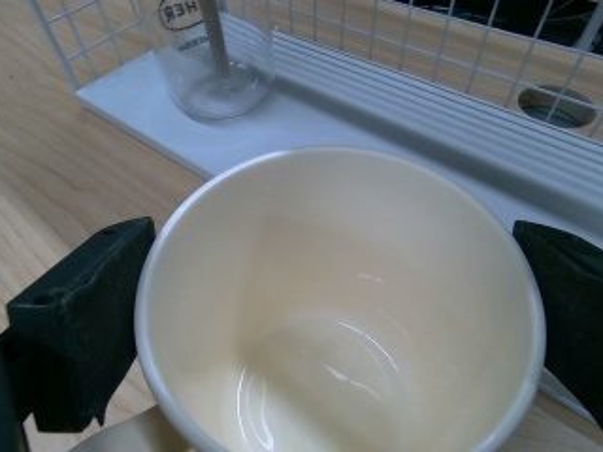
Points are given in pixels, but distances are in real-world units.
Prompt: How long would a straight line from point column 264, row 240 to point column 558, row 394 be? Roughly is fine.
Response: 14 centimetres

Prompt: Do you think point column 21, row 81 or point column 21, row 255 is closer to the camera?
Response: point column 21, row 255

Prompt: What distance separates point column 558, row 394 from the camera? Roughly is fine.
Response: 16 centimetres

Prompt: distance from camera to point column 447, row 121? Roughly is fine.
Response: 25 centimetres

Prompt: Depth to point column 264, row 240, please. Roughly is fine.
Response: 12 centimetres

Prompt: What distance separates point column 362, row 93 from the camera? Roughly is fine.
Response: 27 centimetres

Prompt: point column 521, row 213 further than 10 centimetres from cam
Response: yep

